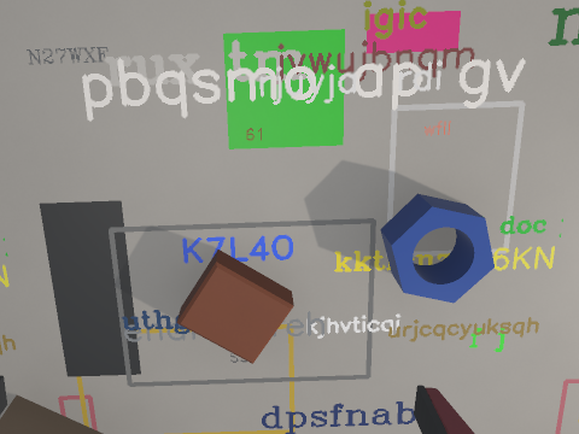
**how much do i slide the jaws over and up or down so they're lined up on the nut at pixel (448,270)
A: left 8.0 centimeters, up 0.5 centimeters
B: right 8.0 centimeters, up 0.5 centimeters**
B: right 8.0 centimeters, up 0.5 centimeters

**Relative to where the hand is now, is the spot at pixel (270,63) left or right?
A: right
B: left**
A: right

**how far ahead along the gripper direction is the nut at pixel (448,270)
A: 11.8 centimeters
B: 6.7 centimeters**
B: 6.7 centimeters

